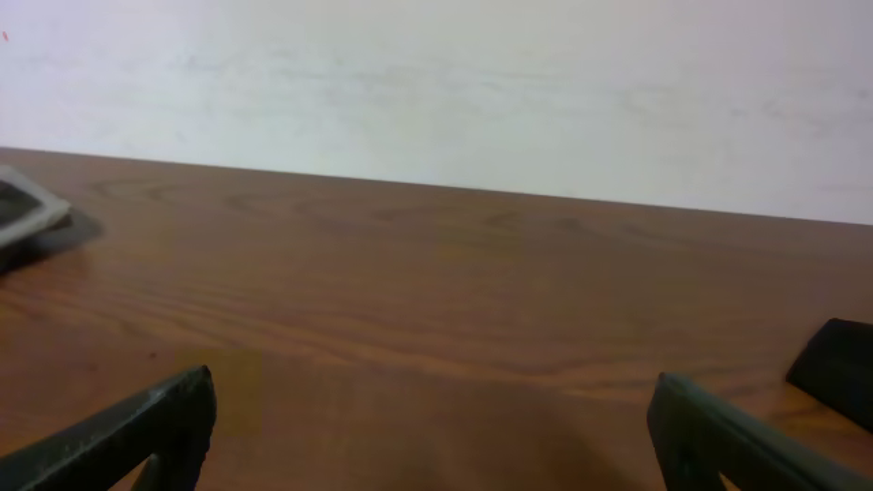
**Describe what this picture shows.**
A brown wood-grain surface stands in front of a whitish wall, with two dark gripper fingers at the bottom, a grey and black object partly in view on the left and a black object partly in view on the right.

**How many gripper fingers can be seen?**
Two gripper fingers can be seen.

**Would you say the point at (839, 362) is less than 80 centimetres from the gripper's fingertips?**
Yes.

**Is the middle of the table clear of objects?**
Yes, there is nothing lying in the middle of the table.

